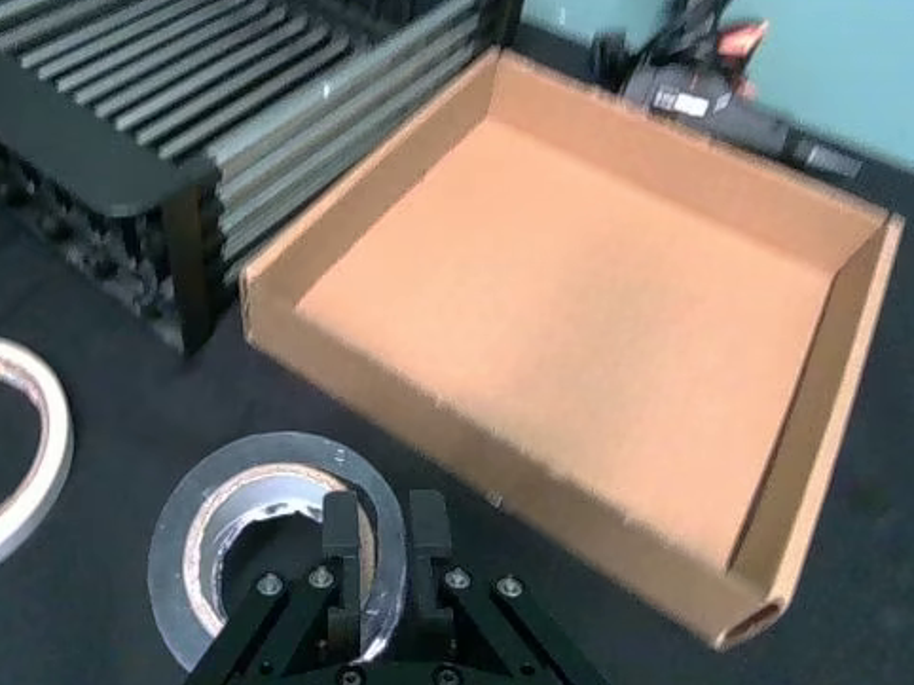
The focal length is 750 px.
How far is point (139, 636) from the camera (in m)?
0.226
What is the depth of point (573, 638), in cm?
23.3
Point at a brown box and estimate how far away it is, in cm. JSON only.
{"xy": [611, 314], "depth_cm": 32.3}
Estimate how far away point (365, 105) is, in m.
0.314
